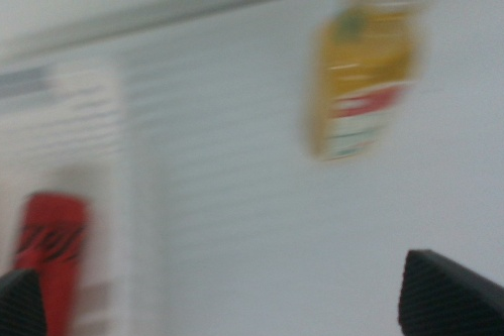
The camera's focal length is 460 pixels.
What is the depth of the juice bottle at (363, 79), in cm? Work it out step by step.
True size ≈ 5.8 cm
Edge pixels: (317, 72), (406, 86)
Size in the image = √((406 − 317)² + (86 − 72)²) = 90 px
Distance from the camera = focal length × true size / size in the image = 460 × 5.8 / 90 = 29.6 cm
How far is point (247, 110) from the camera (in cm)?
46.3
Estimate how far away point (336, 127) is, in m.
0.348
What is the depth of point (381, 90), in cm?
30.1
